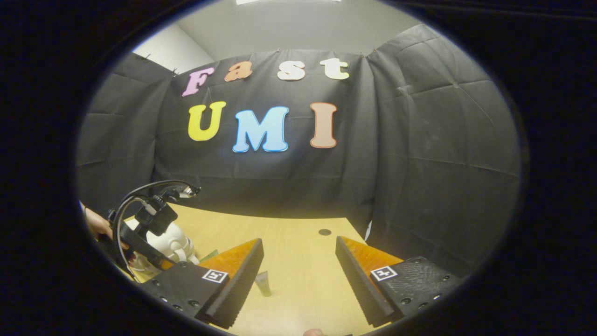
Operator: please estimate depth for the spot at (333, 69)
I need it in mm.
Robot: 805 millimetres
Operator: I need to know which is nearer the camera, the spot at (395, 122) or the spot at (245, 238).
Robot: the spot at (245, 238)
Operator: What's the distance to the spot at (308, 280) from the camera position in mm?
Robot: 306 millimetres
